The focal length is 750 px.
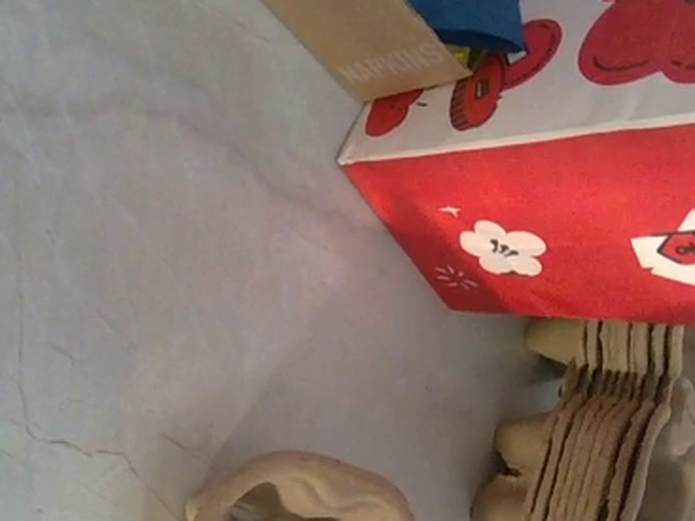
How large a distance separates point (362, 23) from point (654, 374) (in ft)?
0.74

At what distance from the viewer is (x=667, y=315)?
12.27 inches

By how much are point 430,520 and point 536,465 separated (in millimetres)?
59

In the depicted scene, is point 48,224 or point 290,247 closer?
point 48,224

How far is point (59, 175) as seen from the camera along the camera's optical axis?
229mm

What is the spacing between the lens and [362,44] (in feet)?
0.97

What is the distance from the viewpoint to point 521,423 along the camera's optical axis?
1.328 feet

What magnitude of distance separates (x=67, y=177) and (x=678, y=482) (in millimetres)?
341

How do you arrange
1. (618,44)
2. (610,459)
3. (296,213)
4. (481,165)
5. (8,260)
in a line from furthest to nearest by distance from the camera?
(610,459)
(296,213)
(481,165)
(618,44)
(8,260)

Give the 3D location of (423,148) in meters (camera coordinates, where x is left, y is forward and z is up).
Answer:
(-0.028, 0.295, 0.042)

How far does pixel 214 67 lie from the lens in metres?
0.28

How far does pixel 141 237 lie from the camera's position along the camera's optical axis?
0.25 m

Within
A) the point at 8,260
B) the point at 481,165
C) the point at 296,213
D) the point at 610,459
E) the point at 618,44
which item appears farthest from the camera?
the point at 610,459

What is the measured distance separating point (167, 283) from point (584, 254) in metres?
0.16

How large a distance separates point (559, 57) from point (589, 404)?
183mm

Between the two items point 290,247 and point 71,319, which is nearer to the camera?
point 71,319

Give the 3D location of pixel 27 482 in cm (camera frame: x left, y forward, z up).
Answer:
(9.9, 21.7, -6.8)

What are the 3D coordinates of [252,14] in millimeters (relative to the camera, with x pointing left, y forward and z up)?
(36, 290, 93)

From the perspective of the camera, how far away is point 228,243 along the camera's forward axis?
0.913ft

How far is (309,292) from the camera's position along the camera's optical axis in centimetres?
31.0

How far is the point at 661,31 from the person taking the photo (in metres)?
0.25

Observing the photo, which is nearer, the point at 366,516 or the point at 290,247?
the point at 366,516

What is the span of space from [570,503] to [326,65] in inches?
8.90
